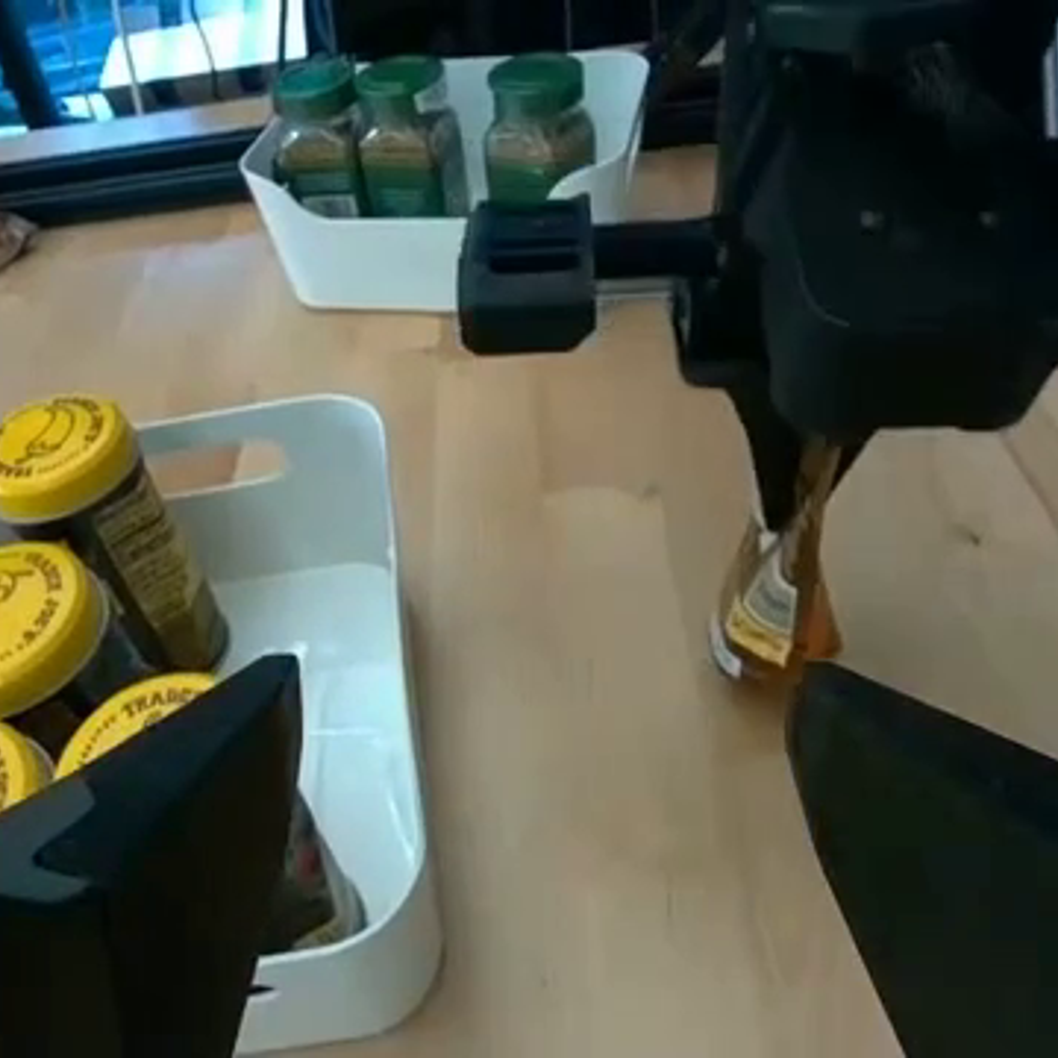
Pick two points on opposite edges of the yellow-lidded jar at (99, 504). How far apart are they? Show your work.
Actual span ~ 11.1 cm
Endpoints: (8, 414), (229, 634)
Span in the image = sqrt((229 - 8)**2 + (634 - 414)**2) = 312 px
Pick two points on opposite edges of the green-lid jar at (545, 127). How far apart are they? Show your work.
Actual span ~ 4.8 cm
Endpoints: (489, 127), (592, 127)
Span in the image = 592 - 489 = 103 px
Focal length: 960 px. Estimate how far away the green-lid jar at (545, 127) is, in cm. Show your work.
Distance = focal length * actual span / span in the image = 960 * 4.8 / 103 = 44.7 cm
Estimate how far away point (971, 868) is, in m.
0.073
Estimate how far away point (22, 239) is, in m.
0.625
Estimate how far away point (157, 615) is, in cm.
32.4
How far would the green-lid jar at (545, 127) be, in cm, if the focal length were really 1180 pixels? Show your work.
Distance = focal length * actual span / span in the image = 1180 * 4.8 / 103 = 55.0 cm
